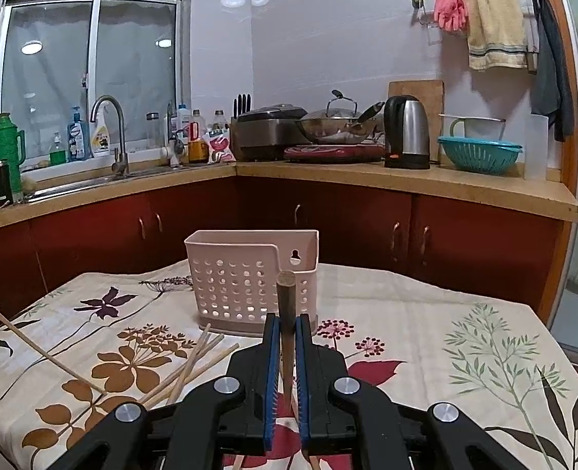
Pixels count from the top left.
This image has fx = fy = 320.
Is the distance from the camera to pixel (59,64) smaller than the distance from the camera to pixel (219,67)? Reply YES or NO.
YES
Is the distance from the camera to pixel (203,206) smaller than the distance from the camera to pixel (511,334)? Reply YES or NO.
NO
Is the distance from the camera to pixel (342,52) smaller than the distance from the camera to pixel (181,208)? Reply YES or NO.
NO
Tell me how far it is between pixel (59,64) and pixel (266,353). Report lengths in centimetres.
about 187.9 centimeters
